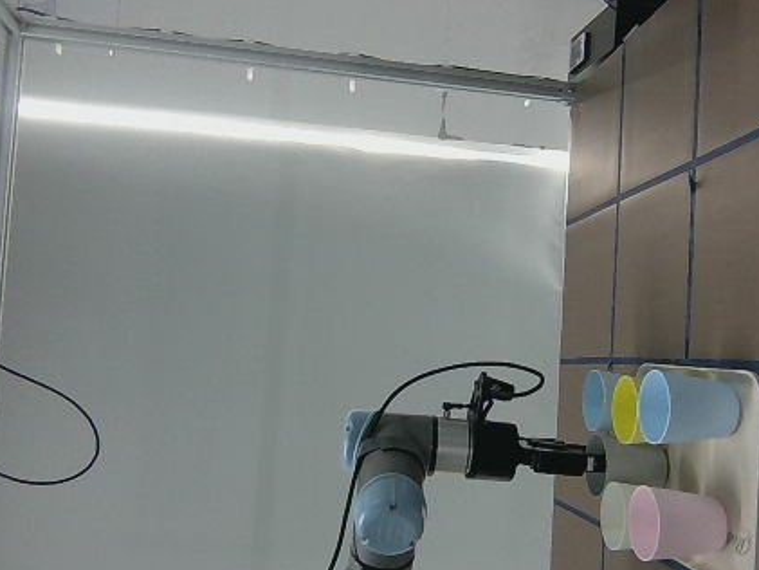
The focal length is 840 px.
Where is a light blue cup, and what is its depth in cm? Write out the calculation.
Pixel: (682, 406)
Endpoints: (639, 406), (740, 406)
Span in pixels = 740 - 639 = 101 px
True span ≈ 10.1 cm
Distance = focal length × true span / span in pixels = 840 × 10.1 / 101 = 84.0 cm
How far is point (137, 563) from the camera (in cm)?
245.7
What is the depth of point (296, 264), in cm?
255.8
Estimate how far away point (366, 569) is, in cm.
94.9
